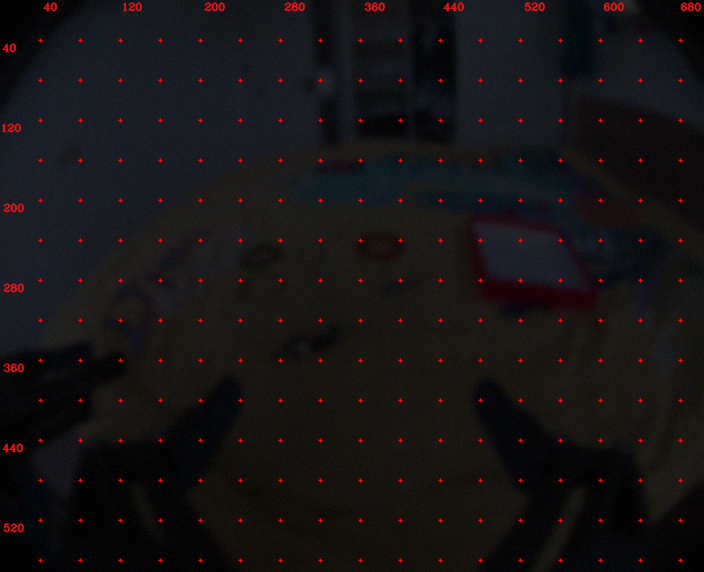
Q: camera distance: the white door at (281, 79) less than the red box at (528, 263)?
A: No.
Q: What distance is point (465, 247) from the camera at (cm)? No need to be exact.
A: Close to 45 cm.
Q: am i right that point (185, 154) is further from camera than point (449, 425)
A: Yes.
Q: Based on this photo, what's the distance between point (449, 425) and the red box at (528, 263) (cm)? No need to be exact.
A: Roughly 34 cm in a straight line.
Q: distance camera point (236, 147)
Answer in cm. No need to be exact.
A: The camera is 204 cm from point (236, 147).
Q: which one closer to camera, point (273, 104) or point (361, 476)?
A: It's point (361, 476).
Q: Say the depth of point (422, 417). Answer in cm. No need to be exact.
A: I'd say 24 cm.
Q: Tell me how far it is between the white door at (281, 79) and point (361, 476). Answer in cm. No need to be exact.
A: About 242 cm.
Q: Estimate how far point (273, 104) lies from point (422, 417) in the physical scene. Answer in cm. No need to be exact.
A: Around 245 cm.
